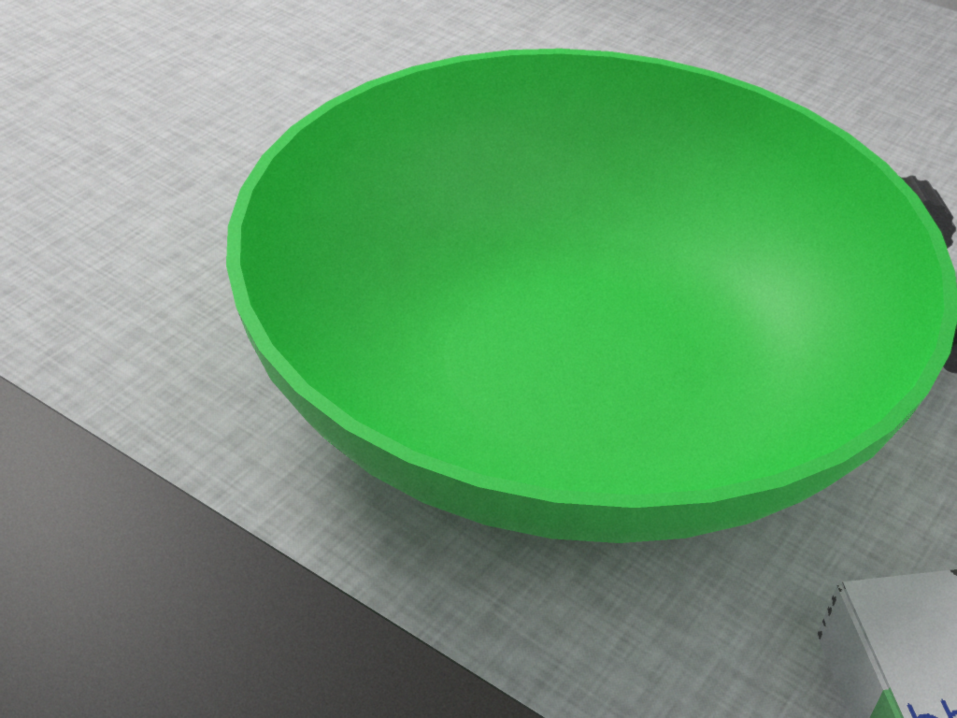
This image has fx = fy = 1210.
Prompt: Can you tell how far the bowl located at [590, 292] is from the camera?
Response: 32.3 cm

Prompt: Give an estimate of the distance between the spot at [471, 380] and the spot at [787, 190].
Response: 10.0 cm

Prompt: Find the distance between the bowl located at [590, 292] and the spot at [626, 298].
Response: 1.0 cm

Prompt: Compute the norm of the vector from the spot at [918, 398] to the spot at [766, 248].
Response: 9.0 cm

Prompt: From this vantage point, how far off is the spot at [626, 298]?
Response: 32.1 cm

